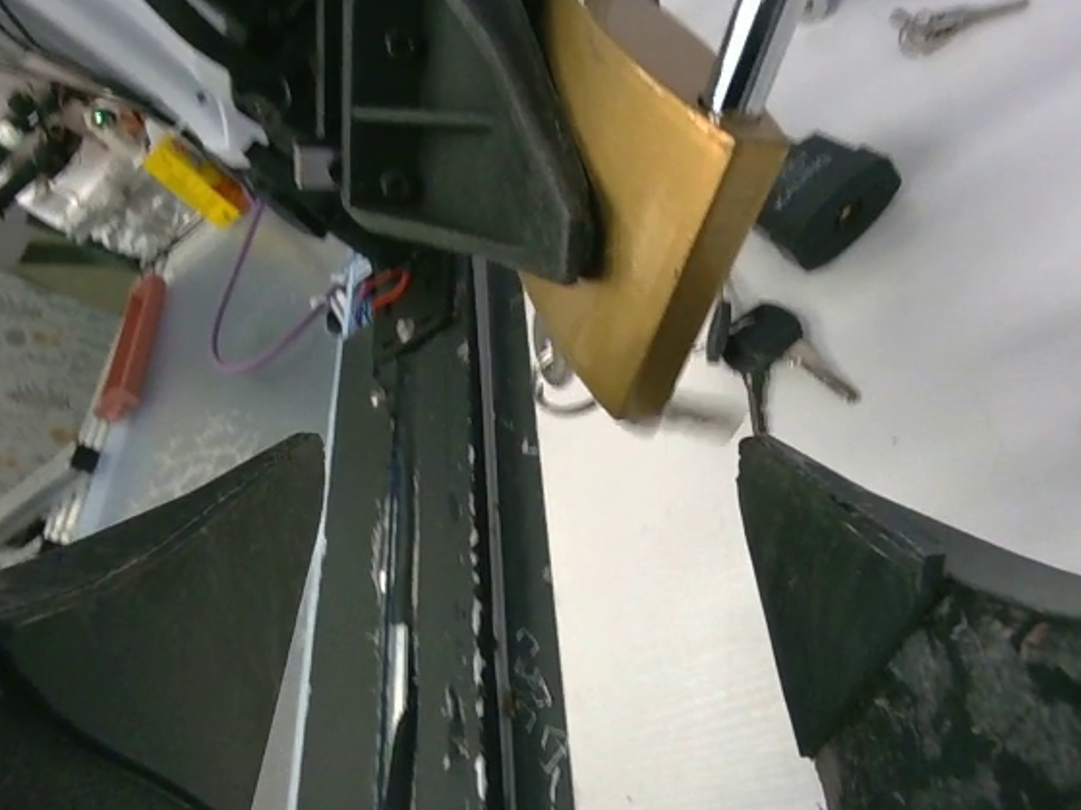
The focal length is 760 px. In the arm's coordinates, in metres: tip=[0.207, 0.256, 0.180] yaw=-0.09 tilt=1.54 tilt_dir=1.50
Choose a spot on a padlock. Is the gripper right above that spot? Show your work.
Padlock: at (685, 151)
Spot straight below the gripper: (839, 656)
Error right in the image ≈ 0.058 m, ignoring height (the point only appears left of the landing spot because of the viewpoint)
Error up in the image ≈ 0.002 m
Image right, in the arm's axes = (cos(yaw), sin(yaw)) = (cos(-0.09), sin(-0.09)) = (0.996, -0.090)
Image up, in the arm's axes = (-sin(yaw), cos(yaw)) = (0.090, 0.996)
Move = error right × image right + error up × image up = 0.058 × (0.996, -0.090) + 0.002 × (0.090, 0.996) = (0.058, -0.003) m
Goal = tip + move = (0.207, 0.256) + (0.058, -0.003) = (0.265, 0.253) m
Length of the move = √(0.058² + (-0.003)²) = 0.058 m
Lined up (within 0.02 m)? 0.058 ≥ 0.02, so no
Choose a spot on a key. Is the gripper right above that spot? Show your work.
Key: at (925, 31)
Spot straight below the gripper: (839, 656)
Error right in the image ≈ 0.114 m
Error up in the image ≈ 0.266 m
Image right, in the arm's axes = (cos(yaw), sin(yaw)) = (cos(-0.09), sin(-0.09)) = (0.996, -0.090)
Image up, in the arm's axes = (-sin(yaw), cos(yaw)) = (0.090, 0.996)
Move = error right × image right + error up × image up = 0.114 × (0.996, -0.090) + 0.266 × (0.090, 0.996) = (0.137, 0.255) m
Goal = tip + move = (0.207, 0.256) + (0.137, 0.255) = (0.344, 0.511) m
Length of the move = √(0.137² + 0.255²) = 0.289 m
Lined up (within 0.02 m)? 0.289 ≥ 0.02, so no
